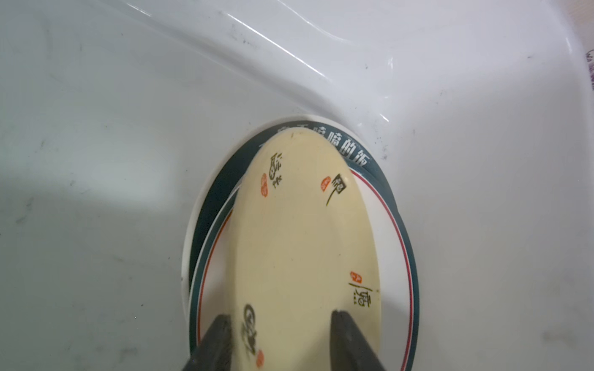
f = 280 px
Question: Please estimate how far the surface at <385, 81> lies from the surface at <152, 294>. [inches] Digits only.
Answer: 9.2

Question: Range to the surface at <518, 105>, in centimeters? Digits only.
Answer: 21.5

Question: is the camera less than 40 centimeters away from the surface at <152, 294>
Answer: Yes

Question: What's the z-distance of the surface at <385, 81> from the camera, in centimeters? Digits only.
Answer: 24.9

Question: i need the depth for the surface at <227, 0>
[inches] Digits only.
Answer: 7.5

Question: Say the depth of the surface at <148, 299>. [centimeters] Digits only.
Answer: 16.6

